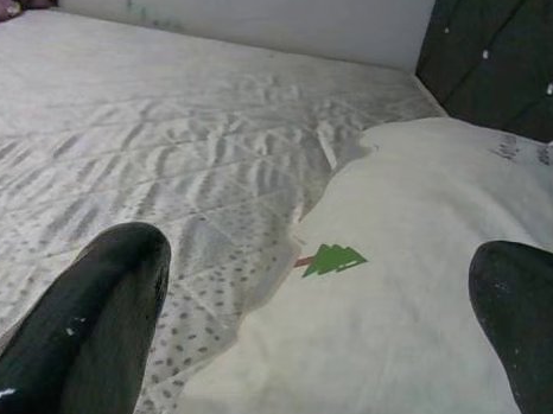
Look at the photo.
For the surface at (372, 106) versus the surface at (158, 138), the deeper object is the surface at (372, 106).
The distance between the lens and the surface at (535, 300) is 8 centimeters.
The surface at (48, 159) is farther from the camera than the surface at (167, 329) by 23 centimeters.
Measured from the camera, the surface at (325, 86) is 118 centimeters away.
